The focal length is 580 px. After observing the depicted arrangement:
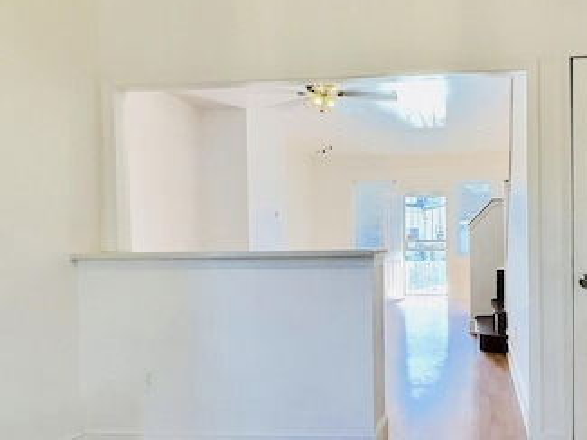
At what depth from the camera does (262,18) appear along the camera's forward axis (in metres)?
3.26

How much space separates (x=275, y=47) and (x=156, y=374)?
187cm

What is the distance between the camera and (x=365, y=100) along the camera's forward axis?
19.0 feet

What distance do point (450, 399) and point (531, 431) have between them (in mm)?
1201

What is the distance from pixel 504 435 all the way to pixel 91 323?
7.89 feet

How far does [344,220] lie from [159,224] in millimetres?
5764

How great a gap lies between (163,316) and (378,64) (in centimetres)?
177

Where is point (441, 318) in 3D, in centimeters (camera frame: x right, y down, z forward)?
(216, 143, 805)

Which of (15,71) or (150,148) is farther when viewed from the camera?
(150,148)

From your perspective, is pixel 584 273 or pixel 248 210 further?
pixel 248 210

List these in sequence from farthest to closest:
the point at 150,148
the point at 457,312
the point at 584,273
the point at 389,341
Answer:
the point at 457,312 → the point at 389,341 → the point at 150,148 → the point at 584,273

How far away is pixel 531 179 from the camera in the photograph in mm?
2815

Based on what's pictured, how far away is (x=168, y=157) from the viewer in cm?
565

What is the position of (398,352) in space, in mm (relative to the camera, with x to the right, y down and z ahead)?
(1080, 1367, 5745)

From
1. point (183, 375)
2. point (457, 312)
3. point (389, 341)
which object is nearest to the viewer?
point (183, 375)

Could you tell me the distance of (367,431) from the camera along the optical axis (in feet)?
9.46

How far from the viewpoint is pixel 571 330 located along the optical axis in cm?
270

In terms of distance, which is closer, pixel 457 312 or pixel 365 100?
pixel 365 100

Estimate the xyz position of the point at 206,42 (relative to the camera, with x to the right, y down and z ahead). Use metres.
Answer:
(-0.44, -0.95, 3.37)

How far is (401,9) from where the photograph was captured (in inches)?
119

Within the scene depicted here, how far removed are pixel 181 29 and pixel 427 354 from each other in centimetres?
373

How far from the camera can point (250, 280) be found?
10.3 ft

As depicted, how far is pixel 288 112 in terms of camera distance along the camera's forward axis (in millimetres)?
7239
